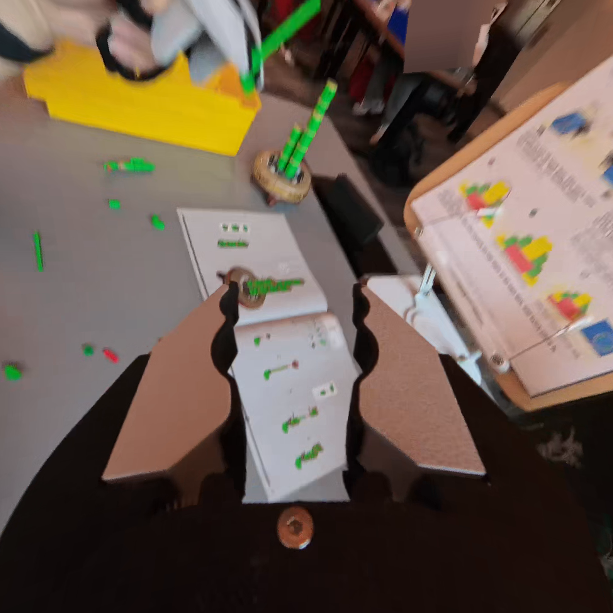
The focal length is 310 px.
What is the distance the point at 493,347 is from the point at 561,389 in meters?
0.071

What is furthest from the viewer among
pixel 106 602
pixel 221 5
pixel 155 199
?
pixel 155 199

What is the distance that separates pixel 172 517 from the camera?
5.1 cm

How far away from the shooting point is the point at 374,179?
2401 millimetres

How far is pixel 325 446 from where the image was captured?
1.155ft

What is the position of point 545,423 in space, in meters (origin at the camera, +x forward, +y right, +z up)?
(0.270, 0.206, -0.101)

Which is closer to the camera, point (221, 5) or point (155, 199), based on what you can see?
point (221, 5)

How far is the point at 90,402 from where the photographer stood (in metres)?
0.274

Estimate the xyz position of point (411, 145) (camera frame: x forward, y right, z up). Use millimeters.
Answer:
(2609, 867, 1322)

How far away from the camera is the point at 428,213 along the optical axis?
430 millimetres

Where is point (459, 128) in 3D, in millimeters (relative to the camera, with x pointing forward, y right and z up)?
(2678, 1294, 1499)

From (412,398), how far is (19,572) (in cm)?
8.0

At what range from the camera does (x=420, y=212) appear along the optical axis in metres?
0.437

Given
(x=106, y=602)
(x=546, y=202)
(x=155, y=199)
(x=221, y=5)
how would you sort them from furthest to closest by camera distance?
(x=155, y=199), (x=546, y=202), (x=221, y=5), (x=106, y=602)

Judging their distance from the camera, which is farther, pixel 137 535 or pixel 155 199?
pixel 155 199

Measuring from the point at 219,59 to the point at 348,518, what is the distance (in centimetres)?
26.7

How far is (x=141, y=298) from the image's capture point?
34.6 centimetres

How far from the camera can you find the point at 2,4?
20.6 centimetres

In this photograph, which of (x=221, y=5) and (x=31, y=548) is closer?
(x=31, y=548)

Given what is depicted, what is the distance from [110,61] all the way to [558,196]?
44.4cm

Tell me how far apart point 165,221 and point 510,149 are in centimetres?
44.4

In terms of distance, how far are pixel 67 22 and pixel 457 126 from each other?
10.337ft

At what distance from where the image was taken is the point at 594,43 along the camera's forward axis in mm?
4599
